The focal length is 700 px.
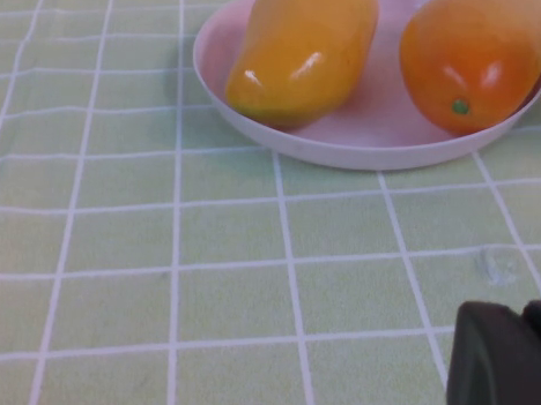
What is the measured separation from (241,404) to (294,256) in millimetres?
74

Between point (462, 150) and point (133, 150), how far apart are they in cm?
16.1

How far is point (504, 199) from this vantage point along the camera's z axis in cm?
32.2

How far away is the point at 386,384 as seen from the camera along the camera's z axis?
0.819 feet

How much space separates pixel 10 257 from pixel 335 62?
0.565 ft

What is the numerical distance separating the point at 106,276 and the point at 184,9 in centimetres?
24.2

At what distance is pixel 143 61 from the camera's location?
418 millimetres

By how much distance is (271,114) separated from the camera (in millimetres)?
335

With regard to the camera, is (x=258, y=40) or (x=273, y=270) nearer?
(x=273, y=270)

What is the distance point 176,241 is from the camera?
0.999ft

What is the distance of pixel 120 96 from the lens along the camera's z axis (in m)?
0.391

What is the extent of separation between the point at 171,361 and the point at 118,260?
5.9 cm

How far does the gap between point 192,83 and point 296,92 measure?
3.67 inches

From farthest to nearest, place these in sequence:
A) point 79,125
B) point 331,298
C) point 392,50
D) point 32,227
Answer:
point 392,50 > point 79,125 > point 32,227 > point 331,298

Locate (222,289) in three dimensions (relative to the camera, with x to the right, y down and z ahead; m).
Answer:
(-0.020, 0.035, 0.284)

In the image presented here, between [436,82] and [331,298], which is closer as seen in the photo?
[331,298]

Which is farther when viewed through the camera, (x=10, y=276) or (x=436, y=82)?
(x=436, y=82)

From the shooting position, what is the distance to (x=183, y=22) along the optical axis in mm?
455

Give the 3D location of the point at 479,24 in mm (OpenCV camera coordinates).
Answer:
(94, -81, 323)

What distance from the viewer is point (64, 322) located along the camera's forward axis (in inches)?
10.69

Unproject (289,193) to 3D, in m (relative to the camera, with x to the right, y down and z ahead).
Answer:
(0.009, -0.004, 0.328)

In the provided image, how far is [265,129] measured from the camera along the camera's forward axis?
33.2 cm

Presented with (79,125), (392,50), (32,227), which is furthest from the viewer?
(392,50)
